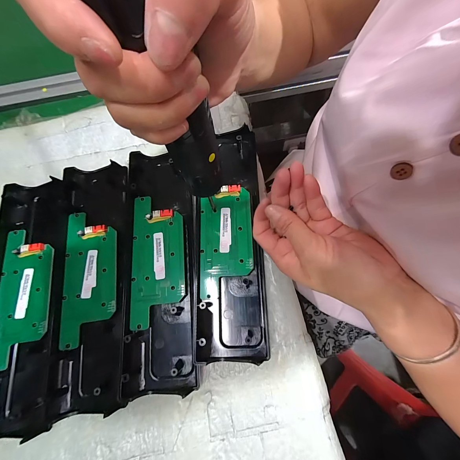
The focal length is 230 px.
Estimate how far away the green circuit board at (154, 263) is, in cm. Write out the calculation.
Endpoints: (148, 196), (144, 330)
Actual span: about 13.8 cm
Span in the image = sqrt((148 - 144)^2 + (330 - 196)^2) = 134 px
Depth = focal length * actual span / span in the image = 230 * 13.8 / 134 = 23.7 cm
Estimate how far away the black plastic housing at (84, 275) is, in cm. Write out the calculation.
Endpoints: (97, 169), (87, 413)
Actual span: about 26.1 cm
Span in the image = sqrt((97 - 87)^2 + (413 - 169)^2) = 244 px
Depth = focal length * actual span / span in the image = 230 * 26.1 / 244 = 24.6 cm
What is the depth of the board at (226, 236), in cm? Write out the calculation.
Endpoints: (218, 193), (218, 297)
Actual span: about 10.9 cm
Span in the image = 297 - 193 = 104 px
Depth = focal length * actual span / span in the image = 230 * 10.9 / 104 = 24.1 cm
